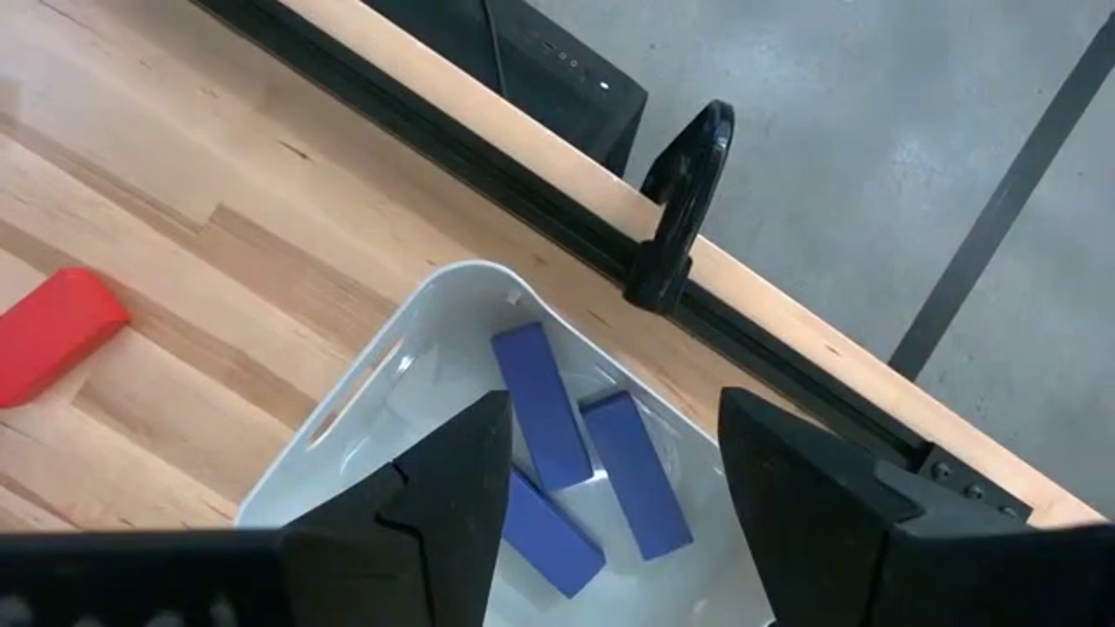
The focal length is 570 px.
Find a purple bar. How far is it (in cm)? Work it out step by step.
Position in the image: (614, 420)
Opposite edges: (603, 398), (669, 550)
Size in pixels = √((669 - 603)² + (550 - 398)²) = 166 px
Real size ≈ 7.9 cm
Depth = focal length × real size / size in pixels = 570 × 7.9 / 166 = 27.1 cm
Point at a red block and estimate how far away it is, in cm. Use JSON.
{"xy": [63, 321], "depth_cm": 24.5}
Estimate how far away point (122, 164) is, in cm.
26.0
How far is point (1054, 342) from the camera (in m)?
1.218
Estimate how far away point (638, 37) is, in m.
1.150
